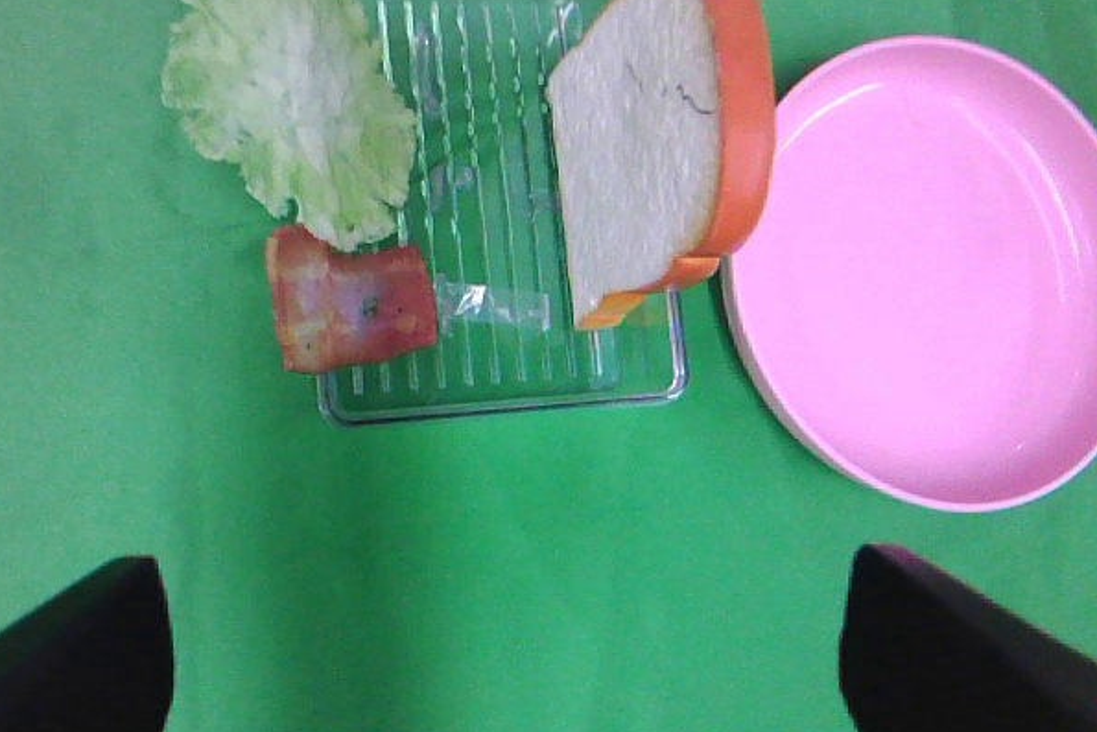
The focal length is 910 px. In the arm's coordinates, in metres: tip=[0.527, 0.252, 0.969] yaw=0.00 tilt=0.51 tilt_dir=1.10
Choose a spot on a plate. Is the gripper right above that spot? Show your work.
Plate: pixel (911, 286)
Spot straight below the gripper: (339, 507)
Offset right in the image: about 0.255 m
Offset up in the image: about 0.102 m
Image right, in the arm's axes = (cos(yaw), sin(yaw)) = (cos(0.00), sin(0.00)) = (1.000, 0.000)
Image up, in the arm's axes = (-sin(yaw), cos(yaw)) = (0.000, 1.000)
Move = offset right * image right + offset up * image up = 0.255 * (1.000, 0.000) + 0.102 * (0.000, 1.000) = (0.255, 0.102) m
Target = tip + move = (0.527, 0.252) + (0.255, 0.102) = (0.782, 0.354) m
Distance to move = sqrt(0.255^2 + 0.102^2) = 0.275 m
Lined up (within 0.02 m)? 0.275 >= 0.02, so no
